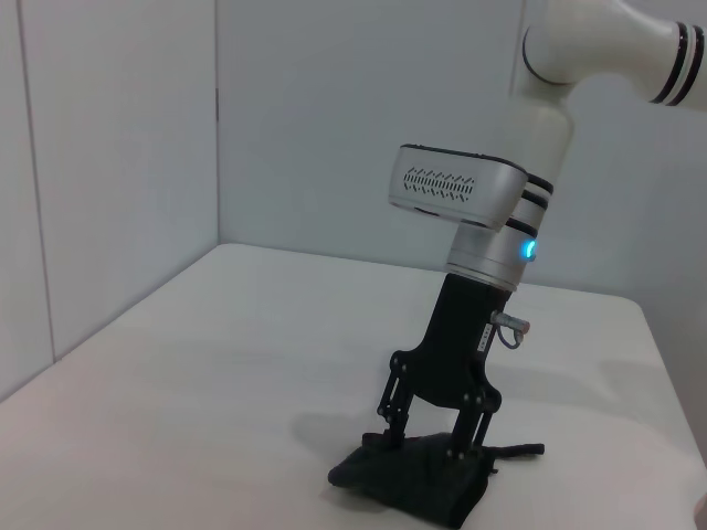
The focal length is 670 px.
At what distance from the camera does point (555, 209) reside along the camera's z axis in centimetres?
87.7

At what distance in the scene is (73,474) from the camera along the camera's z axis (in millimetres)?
508

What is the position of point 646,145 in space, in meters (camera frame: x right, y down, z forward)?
(0.365, -0.149, 0.825)

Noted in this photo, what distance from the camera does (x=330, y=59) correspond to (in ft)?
2.841

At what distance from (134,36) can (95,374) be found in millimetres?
346

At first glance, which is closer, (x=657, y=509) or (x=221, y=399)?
(x=657, y=509)

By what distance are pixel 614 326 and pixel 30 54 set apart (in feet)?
2.263

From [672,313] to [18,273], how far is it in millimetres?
779

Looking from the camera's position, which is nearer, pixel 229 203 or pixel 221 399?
pixel 221 399

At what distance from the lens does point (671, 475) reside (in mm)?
560

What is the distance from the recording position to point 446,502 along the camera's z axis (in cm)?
48.2

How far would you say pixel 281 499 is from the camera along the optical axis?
1.631 ft

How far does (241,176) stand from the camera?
0.952 meters

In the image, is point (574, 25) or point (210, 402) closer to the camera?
point (574, 25)

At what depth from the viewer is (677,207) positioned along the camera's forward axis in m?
0.845

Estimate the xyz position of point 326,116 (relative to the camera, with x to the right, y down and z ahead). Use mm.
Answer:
(-26, -202, 895)
